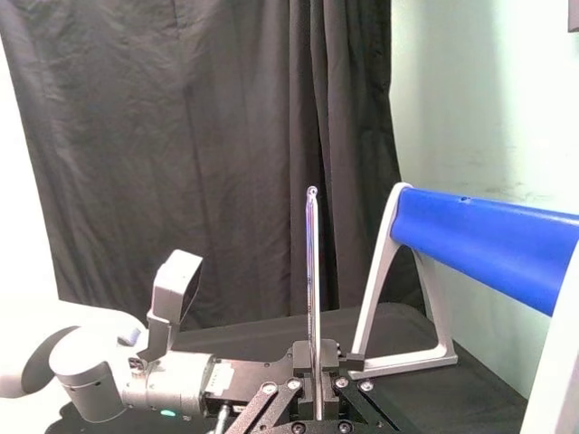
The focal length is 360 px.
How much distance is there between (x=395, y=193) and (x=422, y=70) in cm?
78.3

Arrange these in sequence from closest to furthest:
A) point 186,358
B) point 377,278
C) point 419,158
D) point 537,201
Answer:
point 186,358, point 377,278, point 537,201, point 419,158

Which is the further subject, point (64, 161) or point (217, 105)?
point (64, 161)

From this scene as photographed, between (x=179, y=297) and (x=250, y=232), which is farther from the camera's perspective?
(x=250, y=232)

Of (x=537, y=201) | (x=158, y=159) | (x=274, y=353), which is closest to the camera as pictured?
(x=274, y=353)

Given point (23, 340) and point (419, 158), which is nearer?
point (23, 340)

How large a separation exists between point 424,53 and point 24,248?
5.348ft

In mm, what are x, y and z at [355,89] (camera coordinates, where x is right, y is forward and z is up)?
(159, 912, 341)

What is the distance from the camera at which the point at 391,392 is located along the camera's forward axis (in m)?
0.480

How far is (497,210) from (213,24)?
114.1 centimetres

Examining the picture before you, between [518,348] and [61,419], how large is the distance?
0.918 metres

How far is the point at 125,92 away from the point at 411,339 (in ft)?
3.983

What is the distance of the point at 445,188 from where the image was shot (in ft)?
3.424

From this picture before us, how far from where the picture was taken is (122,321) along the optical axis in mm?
384

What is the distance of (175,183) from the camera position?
1.266 metres

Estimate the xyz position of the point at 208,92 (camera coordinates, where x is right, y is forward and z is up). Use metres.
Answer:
(-0.282, 1.186, 0.435)

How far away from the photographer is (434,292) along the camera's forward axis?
1.734 feet

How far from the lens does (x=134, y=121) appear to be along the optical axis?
125.8 cm

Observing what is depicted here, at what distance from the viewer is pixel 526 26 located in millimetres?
697

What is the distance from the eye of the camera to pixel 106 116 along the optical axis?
1279 millimetres

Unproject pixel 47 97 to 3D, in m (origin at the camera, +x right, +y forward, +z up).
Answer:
(-0.920, 1.322, 0.471)

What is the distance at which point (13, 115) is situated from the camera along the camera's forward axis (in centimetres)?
133.9

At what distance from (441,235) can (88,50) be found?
4.581ft
